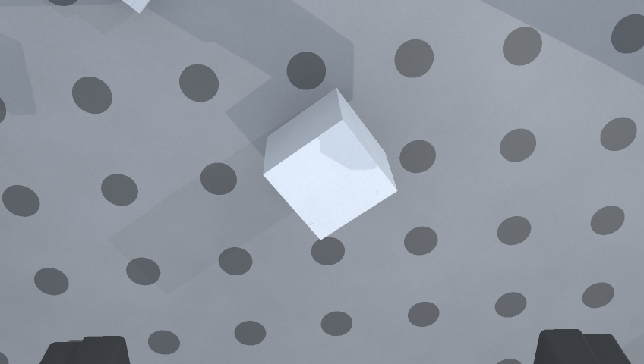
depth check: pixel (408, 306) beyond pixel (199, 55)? Yes.
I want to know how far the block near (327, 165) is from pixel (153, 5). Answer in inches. 2.6 inches.
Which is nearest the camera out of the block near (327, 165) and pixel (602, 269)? The block near (327, 165).
